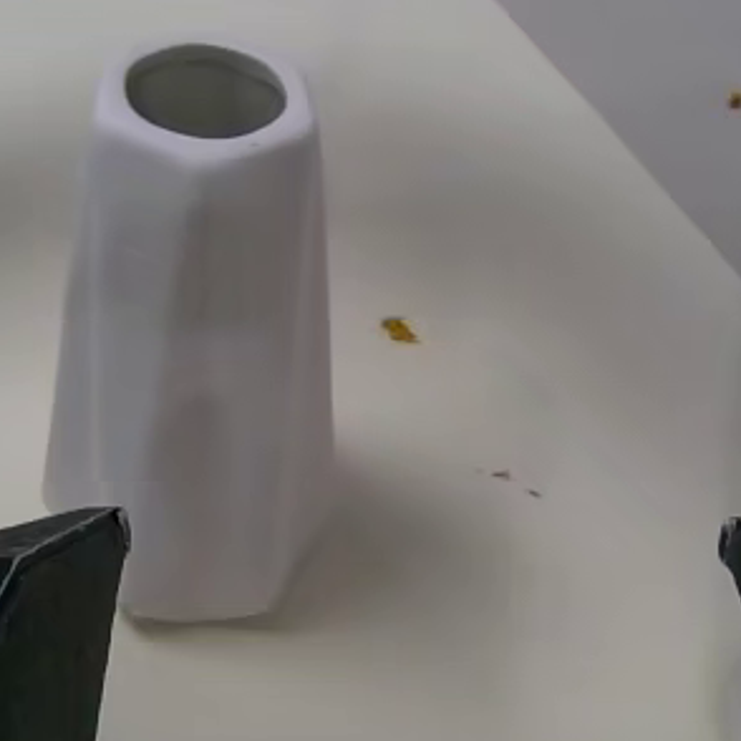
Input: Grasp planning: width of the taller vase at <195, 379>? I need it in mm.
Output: ~57 millimeters.
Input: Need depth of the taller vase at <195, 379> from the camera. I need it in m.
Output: ~0.208 meters.
